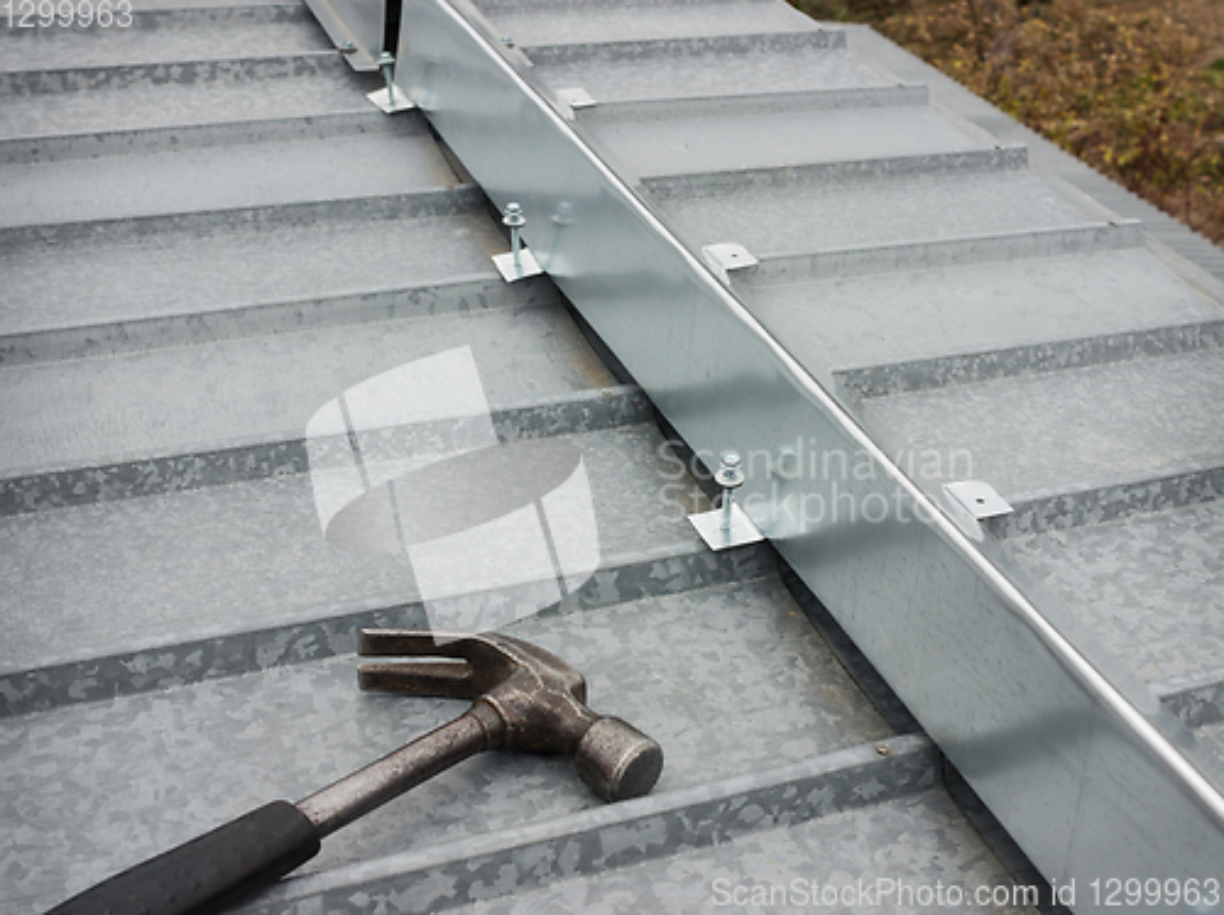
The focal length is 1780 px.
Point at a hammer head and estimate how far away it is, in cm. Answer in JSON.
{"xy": [517, 700], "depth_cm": 68.2}
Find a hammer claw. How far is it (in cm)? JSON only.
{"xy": [419, 678], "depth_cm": 71.4}
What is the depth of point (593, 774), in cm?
67.1
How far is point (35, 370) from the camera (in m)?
0.880
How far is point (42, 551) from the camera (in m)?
0.774
